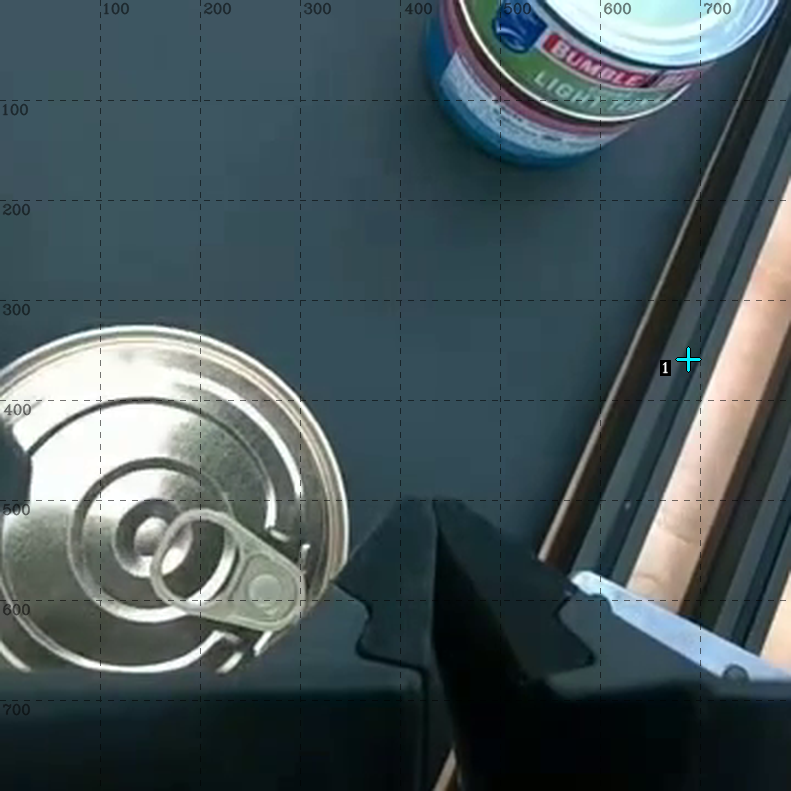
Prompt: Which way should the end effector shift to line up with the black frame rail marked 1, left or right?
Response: right

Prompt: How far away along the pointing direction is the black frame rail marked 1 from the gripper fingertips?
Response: approx. 13 centimeters

